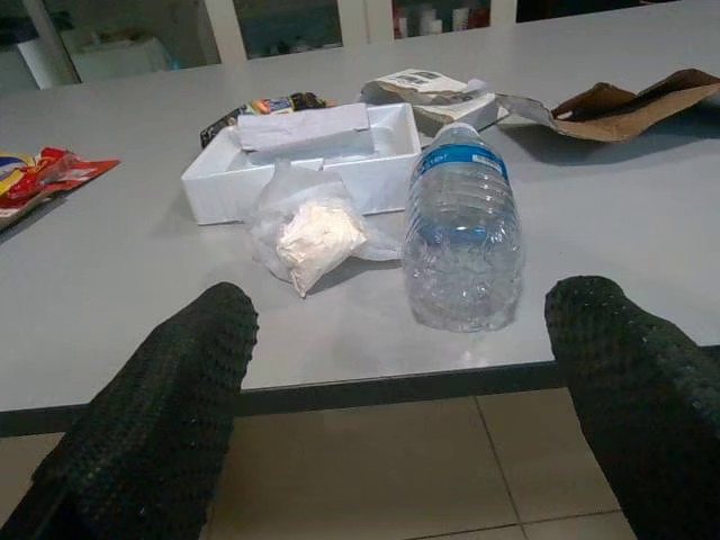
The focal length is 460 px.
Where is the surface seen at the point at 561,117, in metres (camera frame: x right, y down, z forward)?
(0.167, -0.127, 0.375)

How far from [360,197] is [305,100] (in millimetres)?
182

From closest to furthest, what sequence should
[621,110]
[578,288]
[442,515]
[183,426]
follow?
[183,426], [578,288], [621,110], [442,515]

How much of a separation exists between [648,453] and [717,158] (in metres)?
0.31

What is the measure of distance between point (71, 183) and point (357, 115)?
25.1cm

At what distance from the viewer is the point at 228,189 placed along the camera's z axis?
0.29 m

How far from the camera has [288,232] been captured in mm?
221

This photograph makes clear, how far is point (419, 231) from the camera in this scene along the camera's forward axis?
7.41 inches

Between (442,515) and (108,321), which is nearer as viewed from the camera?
(108,321)

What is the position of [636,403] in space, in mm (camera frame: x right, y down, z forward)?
(42, 21, 69)

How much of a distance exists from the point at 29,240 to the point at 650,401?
14.84 inches

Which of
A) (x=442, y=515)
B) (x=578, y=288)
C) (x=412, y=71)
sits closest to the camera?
(x=578, y=288)

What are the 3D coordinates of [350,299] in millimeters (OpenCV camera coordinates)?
(-5, 15, 224)

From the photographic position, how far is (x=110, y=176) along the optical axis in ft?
1.32

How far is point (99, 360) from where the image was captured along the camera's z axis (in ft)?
0.69

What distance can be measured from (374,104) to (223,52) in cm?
86.0

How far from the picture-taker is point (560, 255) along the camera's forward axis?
23.1cm

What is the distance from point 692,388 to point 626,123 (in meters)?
0.31

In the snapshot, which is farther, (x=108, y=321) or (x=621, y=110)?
(x=621, y=110)

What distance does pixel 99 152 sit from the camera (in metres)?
0.46

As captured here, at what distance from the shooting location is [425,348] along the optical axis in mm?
194

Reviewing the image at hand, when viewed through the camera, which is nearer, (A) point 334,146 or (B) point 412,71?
(A) point 334,146

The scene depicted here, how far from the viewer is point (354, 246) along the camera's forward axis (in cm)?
22.4
